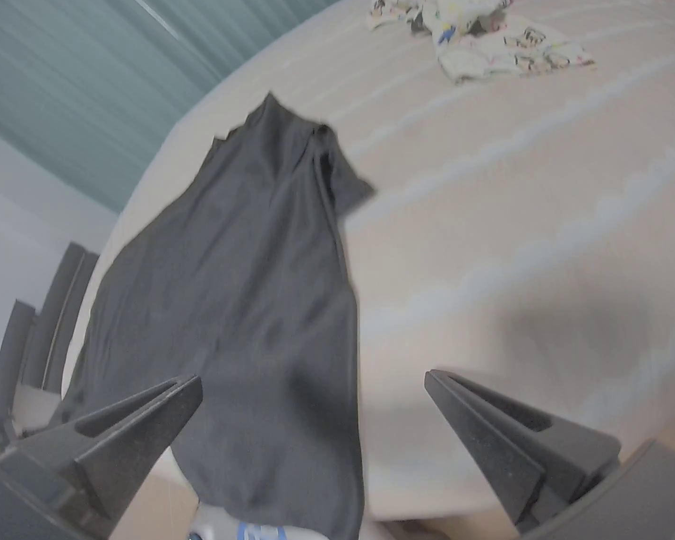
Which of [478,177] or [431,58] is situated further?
[431,58]

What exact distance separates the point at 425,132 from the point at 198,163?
423mm

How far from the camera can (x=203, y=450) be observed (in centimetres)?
13.8

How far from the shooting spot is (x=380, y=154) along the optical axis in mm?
183

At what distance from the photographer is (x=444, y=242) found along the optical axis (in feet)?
0.43

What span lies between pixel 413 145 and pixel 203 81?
5.513 feet

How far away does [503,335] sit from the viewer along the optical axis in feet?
0.32

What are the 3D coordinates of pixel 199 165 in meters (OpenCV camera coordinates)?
(-0.258, -0.197, 0.393)

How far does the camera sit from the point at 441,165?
152 millimetres

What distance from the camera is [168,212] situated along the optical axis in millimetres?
340

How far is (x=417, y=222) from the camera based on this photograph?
5.64 inches

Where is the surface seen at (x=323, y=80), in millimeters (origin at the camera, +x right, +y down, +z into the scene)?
(-14, -283, 307)

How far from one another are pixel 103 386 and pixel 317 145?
447mm

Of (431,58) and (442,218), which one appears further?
(431,58)

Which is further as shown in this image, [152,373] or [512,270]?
[152,373]

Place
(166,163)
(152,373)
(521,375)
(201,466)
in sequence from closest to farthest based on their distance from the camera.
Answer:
(521,375) < (201,466) < (152,373) < (166,163)

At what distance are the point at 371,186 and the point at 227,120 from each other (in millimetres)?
464

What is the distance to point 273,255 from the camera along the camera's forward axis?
7.19 inches

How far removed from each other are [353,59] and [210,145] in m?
0.32

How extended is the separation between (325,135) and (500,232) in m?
0.18

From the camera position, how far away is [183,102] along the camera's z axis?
1.20 m

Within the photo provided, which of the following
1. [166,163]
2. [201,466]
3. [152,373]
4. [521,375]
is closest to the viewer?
[521,375]

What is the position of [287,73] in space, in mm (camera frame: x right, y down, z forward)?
(-94, -409, 413)
